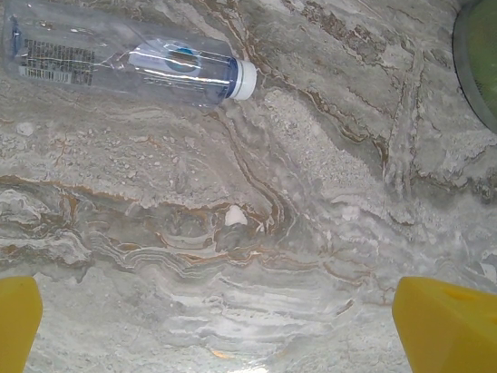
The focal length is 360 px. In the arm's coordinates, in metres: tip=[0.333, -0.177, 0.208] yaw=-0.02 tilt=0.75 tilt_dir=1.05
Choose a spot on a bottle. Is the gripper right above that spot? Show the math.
Bottle: at (86, 49)
Where the gripper would land: (111, 256)
Offset right in the picture ≈ -0.031 m
Offset up in the picture ≈ 0.131 m
Picture right, in the arm's axes = (cos(yaw), sin(yaw)) = (cos(-0.02), sin(-0.02)) = (1.000, -0.020)
Picture up, in the arm's axes = (-sin(yaw), cos(yaw)) = (0.020, 1.000)
Move = offset right · picture right + offset up · picture up = -0.031 · (1.000, -0.020) + 0.131 · (0.020, 1.000) = (-0.028, 0.132) m
Target = tip + move = (0.333, -0.177) + (-0.028, 0.132) = (0.305, -0.045) m
Distance to move = √((-0.028)² + 0.132²) = 0.135 m
Lined up (within 0.02 m)? 0.135 ≥ 0.02, so no
